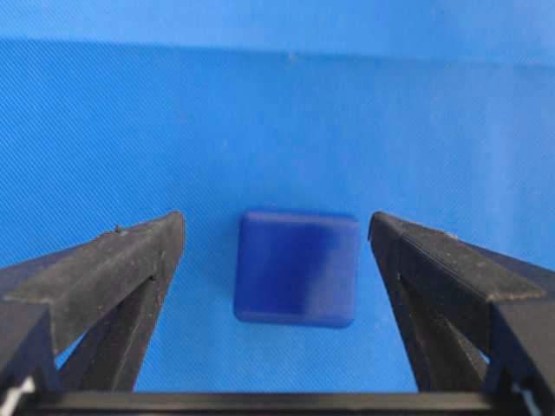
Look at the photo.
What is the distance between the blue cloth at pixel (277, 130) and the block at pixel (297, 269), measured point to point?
Taking depth into account, the blue cloth at pixel (277, 130) and the block at pixel (297, 269) are 6.6 centimeters apart.
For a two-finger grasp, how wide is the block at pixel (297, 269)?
A grasp on the block at pixel (297, 269) requires a jaw opening of about 4.0 centimeters.
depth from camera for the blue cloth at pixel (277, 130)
In camera coordinates, the blue cloth at pixel (277, 130) has a depth of 22.4 centimeters.
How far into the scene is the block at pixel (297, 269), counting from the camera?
The z-distance from the camera to the block at pixel (297, 269) is 18.3 centimeters.
